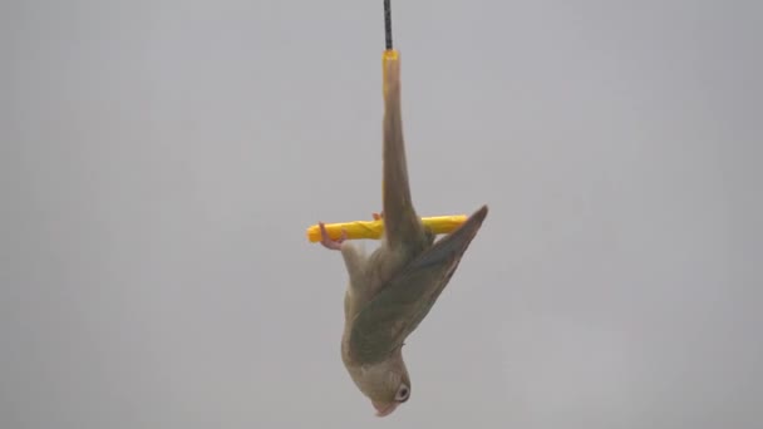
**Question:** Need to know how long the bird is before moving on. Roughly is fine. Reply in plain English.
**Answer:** The longest visible dimension of the bird is 25 centimeters.

